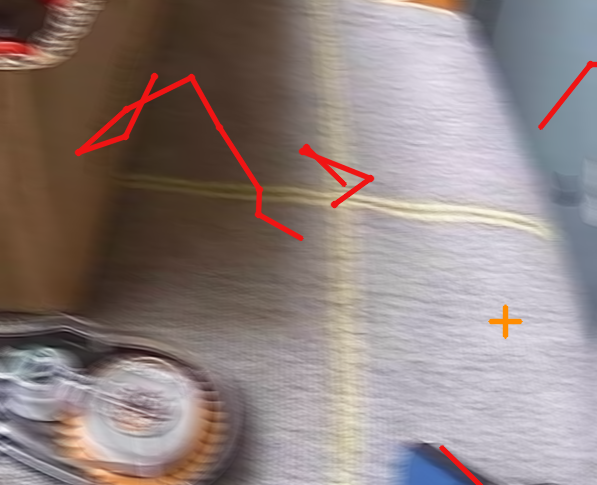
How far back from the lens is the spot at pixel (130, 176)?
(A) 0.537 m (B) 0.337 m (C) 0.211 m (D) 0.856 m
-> C
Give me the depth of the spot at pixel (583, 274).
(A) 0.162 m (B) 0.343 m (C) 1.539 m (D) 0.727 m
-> D
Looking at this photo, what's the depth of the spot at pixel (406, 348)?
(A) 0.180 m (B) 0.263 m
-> A
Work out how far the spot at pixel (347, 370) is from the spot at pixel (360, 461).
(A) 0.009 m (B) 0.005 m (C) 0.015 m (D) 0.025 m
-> D
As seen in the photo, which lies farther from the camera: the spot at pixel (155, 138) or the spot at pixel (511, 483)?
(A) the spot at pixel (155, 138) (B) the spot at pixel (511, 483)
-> A
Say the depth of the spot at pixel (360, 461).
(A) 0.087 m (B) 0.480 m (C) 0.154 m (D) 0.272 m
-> C
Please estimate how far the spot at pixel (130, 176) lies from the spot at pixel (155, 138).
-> 0.021 m.
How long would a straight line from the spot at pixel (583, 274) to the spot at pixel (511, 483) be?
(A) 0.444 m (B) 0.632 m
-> B
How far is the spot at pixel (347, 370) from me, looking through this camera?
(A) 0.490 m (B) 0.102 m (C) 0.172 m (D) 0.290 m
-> C
